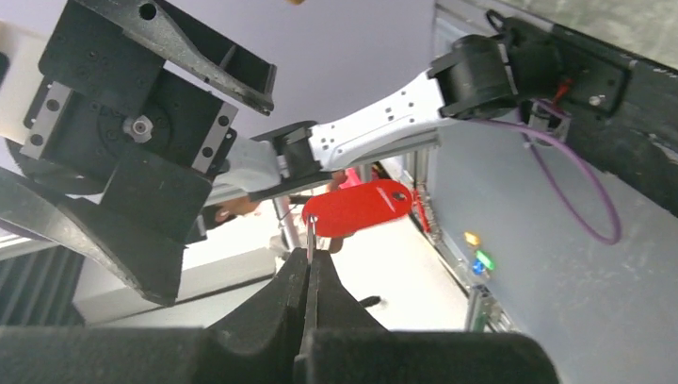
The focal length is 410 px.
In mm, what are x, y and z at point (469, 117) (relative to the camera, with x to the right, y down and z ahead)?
(149, -85, 471)

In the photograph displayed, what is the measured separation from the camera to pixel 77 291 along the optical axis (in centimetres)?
320.5

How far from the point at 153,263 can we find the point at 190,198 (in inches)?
2.16

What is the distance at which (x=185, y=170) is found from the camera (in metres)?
0.224

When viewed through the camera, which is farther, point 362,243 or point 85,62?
point 362,243

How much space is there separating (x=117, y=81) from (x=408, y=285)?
286.5cm

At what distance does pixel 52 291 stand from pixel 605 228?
3.604m

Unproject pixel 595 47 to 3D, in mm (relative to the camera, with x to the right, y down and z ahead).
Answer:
(270, -151, 434)

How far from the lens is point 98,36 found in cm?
19.8

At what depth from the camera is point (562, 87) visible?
0.476 m

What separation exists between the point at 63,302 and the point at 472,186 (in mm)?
3429

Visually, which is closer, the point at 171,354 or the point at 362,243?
the point at 171,354

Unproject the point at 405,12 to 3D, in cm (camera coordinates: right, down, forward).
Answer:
(11.6, -31.2, 71.7)

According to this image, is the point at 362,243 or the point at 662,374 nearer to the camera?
the point at 662,374

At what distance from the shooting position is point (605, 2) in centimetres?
41.6

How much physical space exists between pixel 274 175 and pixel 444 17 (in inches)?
16.34

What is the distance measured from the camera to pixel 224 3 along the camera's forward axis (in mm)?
612

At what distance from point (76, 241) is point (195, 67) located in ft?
0.306

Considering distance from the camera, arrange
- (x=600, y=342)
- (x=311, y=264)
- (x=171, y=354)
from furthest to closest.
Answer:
(x=600, y=342) → (x=311, y=264) → (x=171, y=354)

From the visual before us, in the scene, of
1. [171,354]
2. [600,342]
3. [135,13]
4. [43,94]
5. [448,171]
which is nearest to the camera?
[171,354]

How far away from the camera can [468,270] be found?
87.6cm

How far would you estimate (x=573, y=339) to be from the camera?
59.1 centimetres

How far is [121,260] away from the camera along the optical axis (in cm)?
16.5
